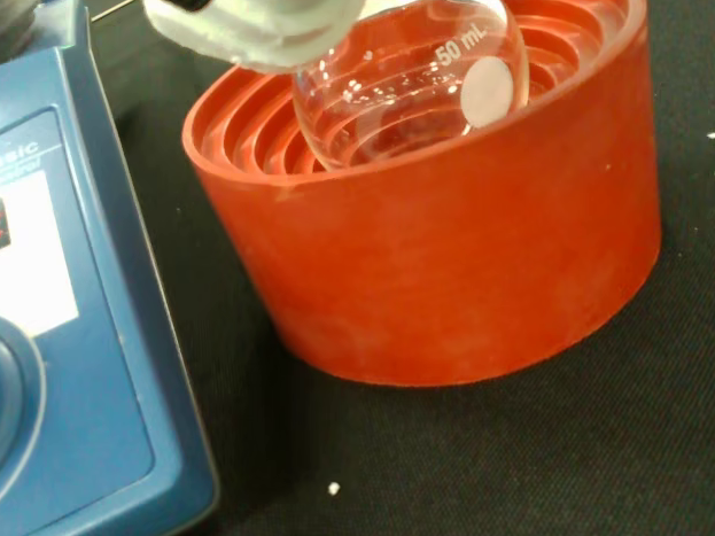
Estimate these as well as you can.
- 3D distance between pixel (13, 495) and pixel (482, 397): 7.7cm
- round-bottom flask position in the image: (411, 83)
